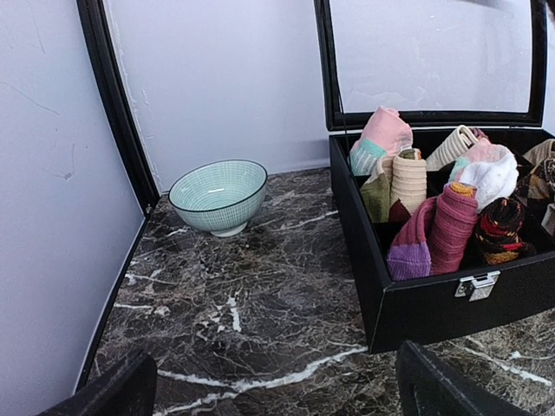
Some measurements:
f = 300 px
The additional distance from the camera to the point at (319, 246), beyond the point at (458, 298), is 147 millimetres.
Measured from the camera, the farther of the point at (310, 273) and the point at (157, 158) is the point at (157, 158).
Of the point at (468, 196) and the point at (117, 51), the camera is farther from the point at (117, 51).
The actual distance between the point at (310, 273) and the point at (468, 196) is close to 156 millimetres.
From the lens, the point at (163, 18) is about 340 millimetres away.
